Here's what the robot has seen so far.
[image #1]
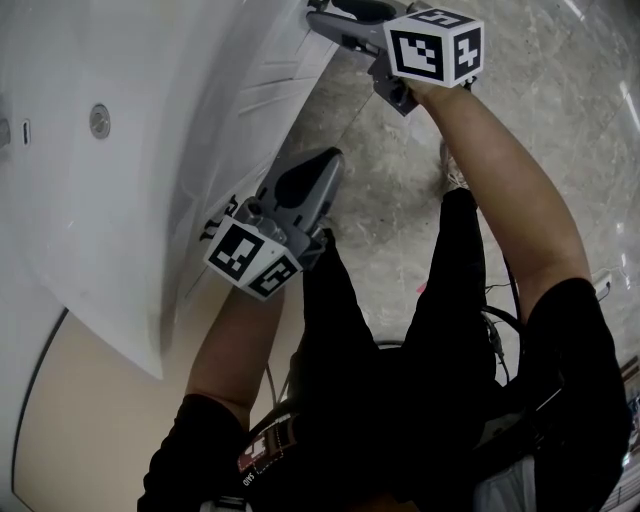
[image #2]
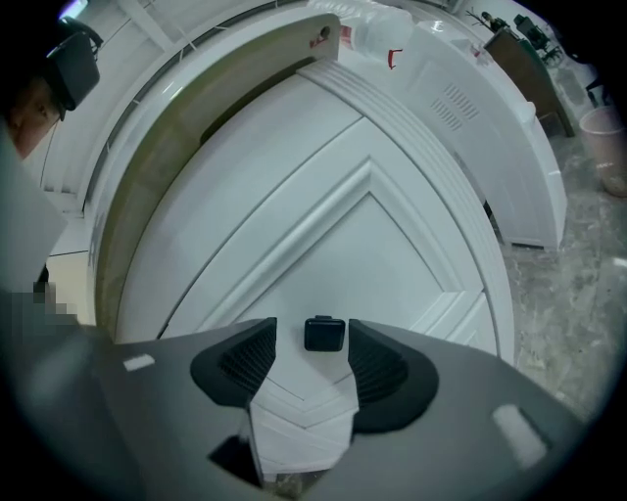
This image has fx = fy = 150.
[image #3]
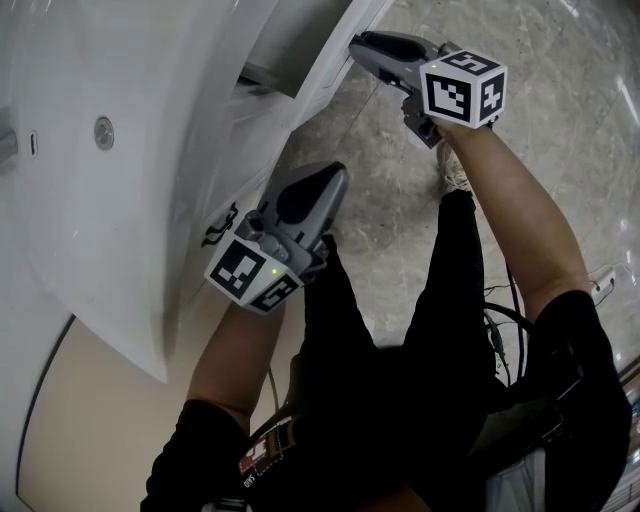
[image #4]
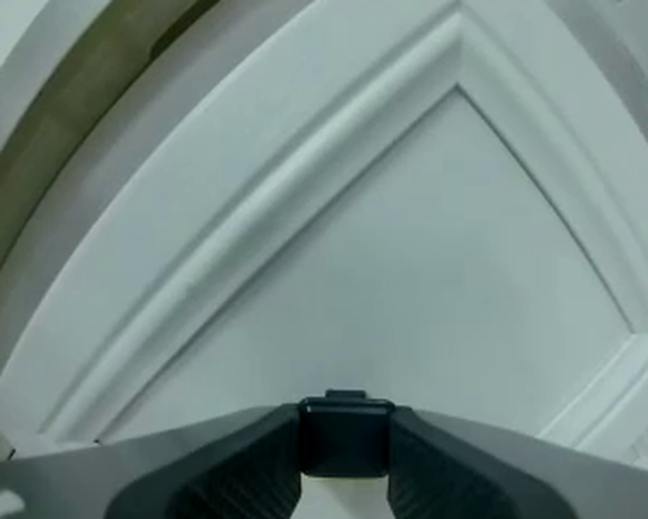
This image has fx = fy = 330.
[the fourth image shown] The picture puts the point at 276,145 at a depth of 5 inches.
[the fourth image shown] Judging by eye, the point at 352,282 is 5 inches from the camera.
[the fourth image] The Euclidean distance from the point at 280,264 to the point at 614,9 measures 28 inches.
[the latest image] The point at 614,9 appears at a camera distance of 14 inches.
